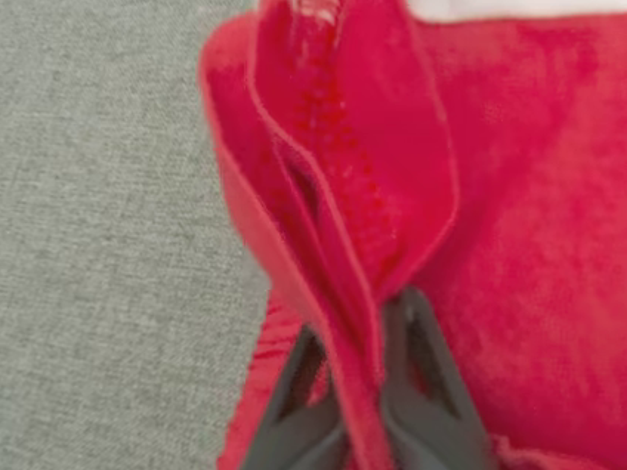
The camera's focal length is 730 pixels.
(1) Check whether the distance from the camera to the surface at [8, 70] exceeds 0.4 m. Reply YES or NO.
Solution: NO
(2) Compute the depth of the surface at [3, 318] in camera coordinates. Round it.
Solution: 18 cm
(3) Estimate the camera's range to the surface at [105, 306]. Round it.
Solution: 17 cm
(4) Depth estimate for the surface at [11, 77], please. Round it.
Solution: 21 cm
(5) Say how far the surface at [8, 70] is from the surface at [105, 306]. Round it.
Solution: 9 cm
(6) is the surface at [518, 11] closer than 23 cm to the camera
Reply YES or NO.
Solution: YES
